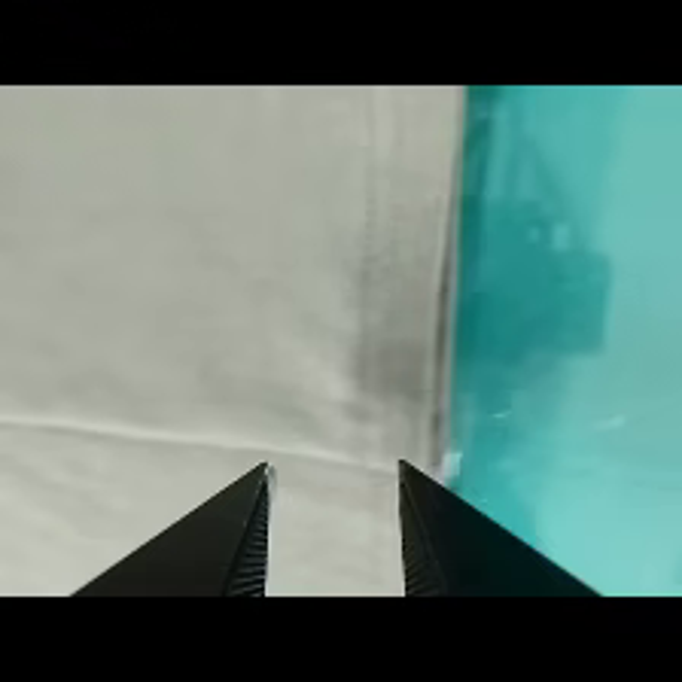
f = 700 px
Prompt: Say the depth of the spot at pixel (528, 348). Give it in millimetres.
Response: 200 millimeters

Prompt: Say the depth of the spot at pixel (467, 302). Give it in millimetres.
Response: 197 millimeters

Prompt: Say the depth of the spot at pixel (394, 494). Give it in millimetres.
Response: 223 millimeters

